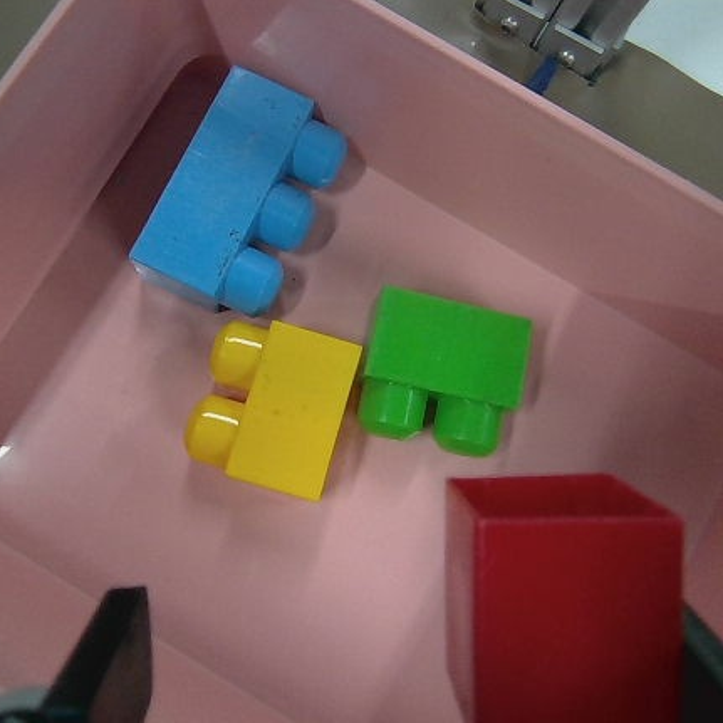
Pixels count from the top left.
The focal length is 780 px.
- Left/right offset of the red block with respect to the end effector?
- right 0.026m
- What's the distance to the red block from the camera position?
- approx. 0.125m
